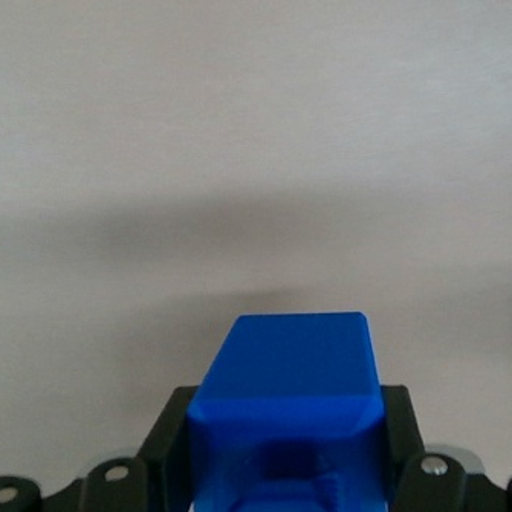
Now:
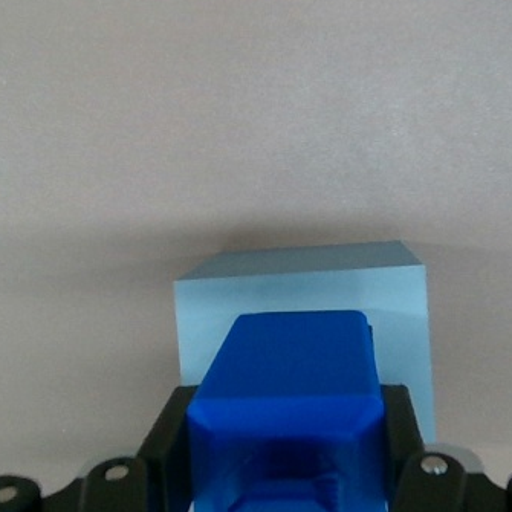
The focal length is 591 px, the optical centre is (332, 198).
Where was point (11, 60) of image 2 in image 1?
[367, 105]
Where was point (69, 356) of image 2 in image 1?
[431, 379]
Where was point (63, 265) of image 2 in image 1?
[423, 294]
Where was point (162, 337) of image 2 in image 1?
out of view
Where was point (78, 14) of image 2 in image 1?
[430, 57]
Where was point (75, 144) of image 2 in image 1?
[432, 181]
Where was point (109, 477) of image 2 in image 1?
on the gripper
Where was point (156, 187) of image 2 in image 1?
[510, 215]
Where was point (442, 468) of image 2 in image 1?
on the gripper
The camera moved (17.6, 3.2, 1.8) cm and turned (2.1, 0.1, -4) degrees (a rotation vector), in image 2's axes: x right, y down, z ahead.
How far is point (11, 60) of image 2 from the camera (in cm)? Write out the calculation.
Match in image 1: (367, 105)
Lens distortion: small
Corrected for the turn = (367, 105) rotated by (-2.1, -0.1, 4) degrees = (371, 130)
Shift in x = 371 - 11 = 360 px
Pixels from centre = 371 - 332 = 39 px
Depth = (focal length · move right - pixels from centre · move ahead) / shift = (591 · 17.6 - 39 · 1.8) / 360 = (10401.6 - 70.2) / 360 = 10331.4 / 360 = 28.7 cm
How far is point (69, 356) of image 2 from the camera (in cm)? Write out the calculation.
Match in image 1: (431, 379)
Lens distortion: small
Corrected for the turn = (431, 379) rotated by (-2.1, -0.1, 4) degrees = (417, 409)
Shift in x = 417 - 69 = 348 px
Pixels from centre = 417 - 332 = 85 px
Depth = (focal length · move right - pixels from centre · move ahead) / shift = (591 · 17.6 - 85 · 1.8) / 348 = (10401.6 - 153) / 348 = 10248.6 / 348 = 29.4 cm
